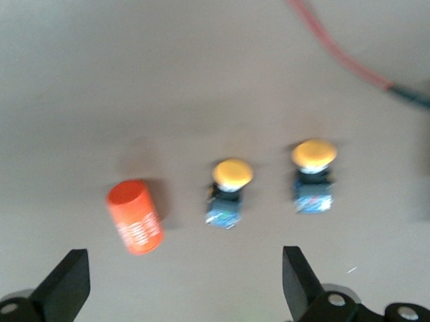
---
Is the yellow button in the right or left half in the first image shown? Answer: right
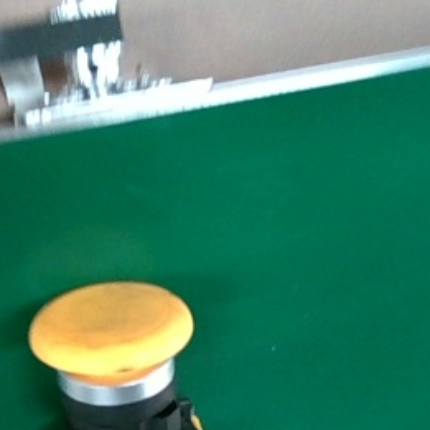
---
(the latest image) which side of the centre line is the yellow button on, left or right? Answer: left
